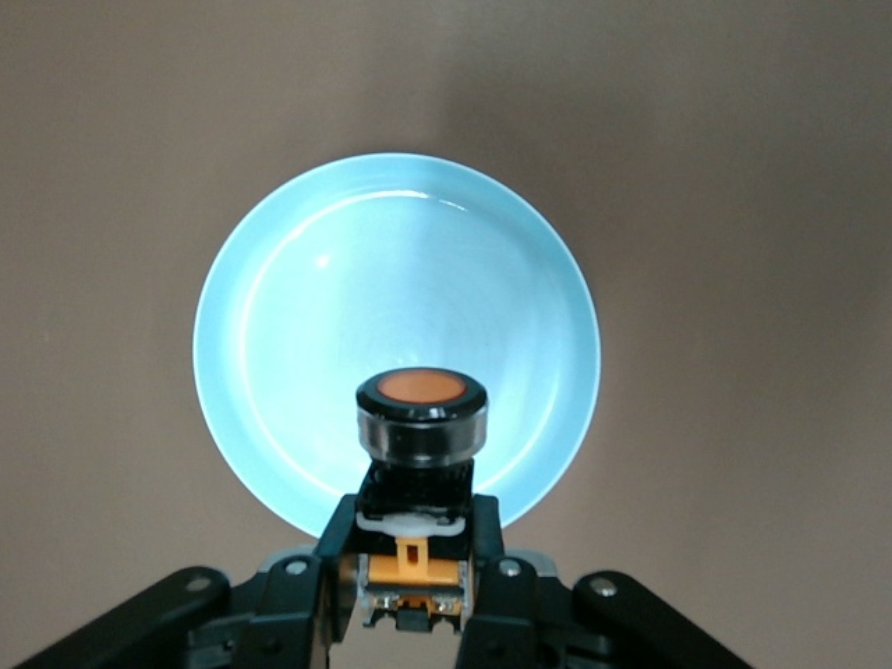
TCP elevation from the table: 10.7 centimetres
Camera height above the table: 26.0 centimetres
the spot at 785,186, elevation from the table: 0.0 centimetres
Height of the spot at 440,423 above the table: 13.8 centimetres
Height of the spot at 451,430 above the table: 13.7 centimetres
